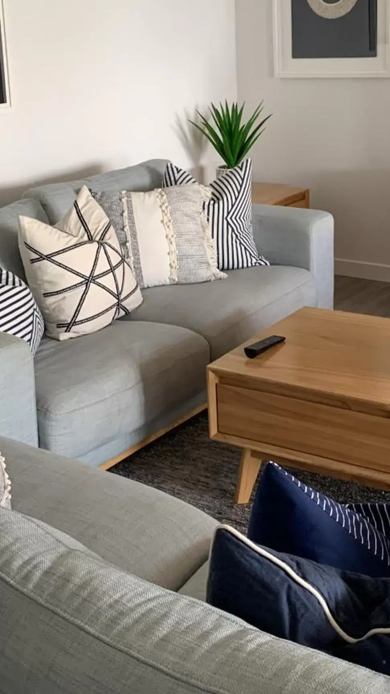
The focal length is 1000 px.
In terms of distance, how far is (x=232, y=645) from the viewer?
43.3 inches

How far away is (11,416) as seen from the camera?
2.69 metres

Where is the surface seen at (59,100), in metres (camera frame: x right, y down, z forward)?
(-0.58, -1.05, 4.20)

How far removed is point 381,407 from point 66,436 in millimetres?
885

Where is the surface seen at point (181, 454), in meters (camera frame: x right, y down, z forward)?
(-0.04, 0.35, 3.33)

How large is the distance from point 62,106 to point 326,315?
5.43 ft

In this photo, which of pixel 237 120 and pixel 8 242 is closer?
pixel 8 242

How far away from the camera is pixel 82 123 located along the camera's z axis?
434cm

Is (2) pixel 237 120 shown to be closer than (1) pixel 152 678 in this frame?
No

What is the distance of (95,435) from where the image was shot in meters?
2.94

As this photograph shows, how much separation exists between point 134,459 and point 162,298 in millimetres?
639

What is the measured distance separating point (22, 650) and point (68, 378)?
1787 millimetres

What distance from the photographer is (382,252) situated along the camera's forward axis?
5.11 meters

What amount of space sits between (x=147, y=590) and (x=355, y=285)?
4.01 meters

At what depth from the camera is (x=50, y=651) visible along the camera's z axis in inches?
45.6

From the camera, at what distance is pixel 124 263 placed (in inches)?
138

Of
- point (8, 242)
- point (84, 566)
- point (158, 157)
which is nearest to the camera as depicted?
point (84, 566)

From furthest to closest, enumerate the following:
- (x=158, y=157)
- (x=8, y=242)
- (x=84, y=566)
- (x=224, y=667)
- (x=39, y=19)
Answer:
1. (x=158, y=157)
2. (x=39, y=19)
3. (x=8, y=242)
4. (x=84, y=566)
5. (x=224, y=667)

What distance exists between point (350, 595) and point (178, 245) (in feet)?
8.38

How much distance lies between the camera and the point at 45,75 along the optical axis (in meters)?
4.10

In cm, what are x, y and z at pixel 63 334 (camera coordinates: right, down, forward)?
(-43, -4, 329)

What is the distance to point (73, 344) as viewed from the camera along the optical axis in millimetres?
3232
